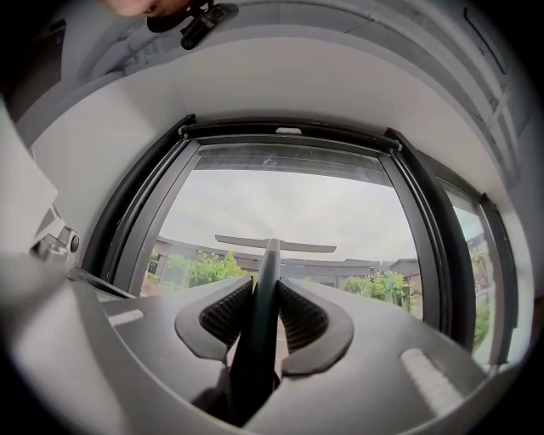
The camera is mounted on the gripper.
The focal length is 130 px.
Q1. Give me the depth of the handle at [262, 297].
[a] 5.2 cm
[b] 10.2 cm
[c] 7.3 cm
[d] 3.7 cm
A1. c

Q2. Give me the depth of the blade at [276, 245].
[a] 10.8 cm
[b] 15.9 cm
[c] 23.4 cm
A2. b

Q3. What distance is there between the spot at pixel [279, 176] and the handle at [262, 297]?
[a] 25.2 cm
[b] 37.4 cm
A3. b

